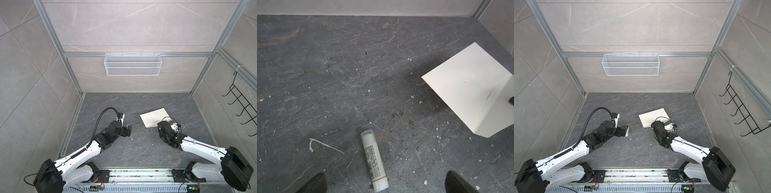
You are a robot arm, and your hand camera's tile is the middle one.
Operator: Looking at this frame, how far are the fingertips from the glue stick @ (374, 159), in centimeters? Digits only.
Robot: 13.2
